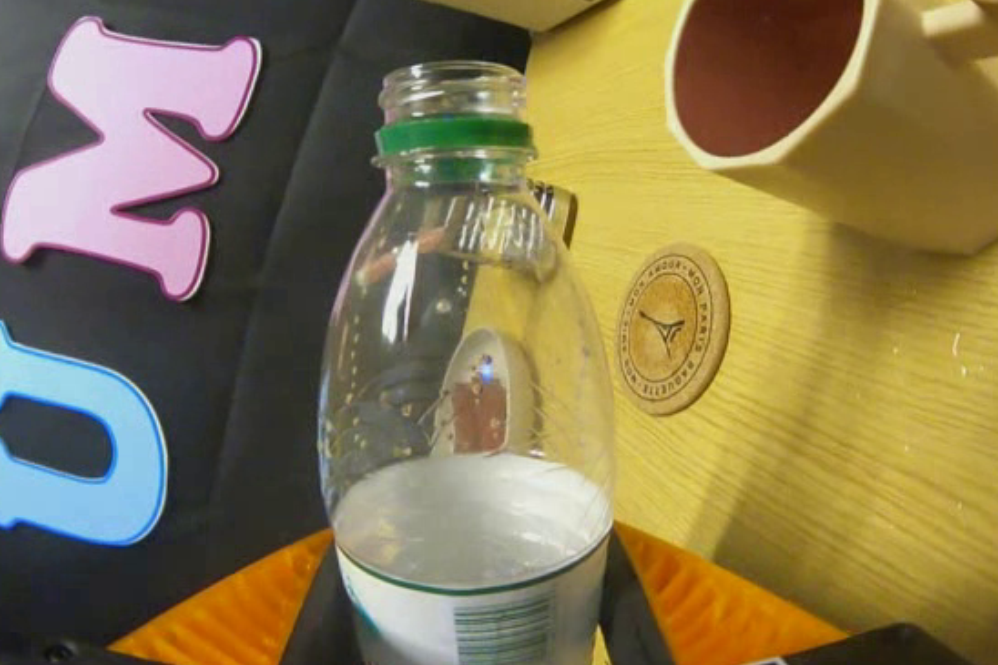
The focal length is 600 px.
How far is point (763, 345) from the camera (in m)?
0.29
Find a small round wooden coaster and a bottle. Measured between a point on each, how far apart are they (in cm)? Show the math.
Small round wooden coaster: at (674, 301), depth ≈ 35.2 cm
Bottle: at (463, 352), depth ≈ 10.2 cm
Gap across the image ≈ 11.9 cm
Depth gap = 35.2 - 10.2 = 25.0 cm
Straight-line distance = sqrt(gap across the image^2 + depth gap^2) = sqrt(11.9^2 + 25.0^2) = 27.7 cm
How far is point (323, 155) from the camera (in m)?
0.66
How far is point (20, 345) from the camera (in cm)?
55.3
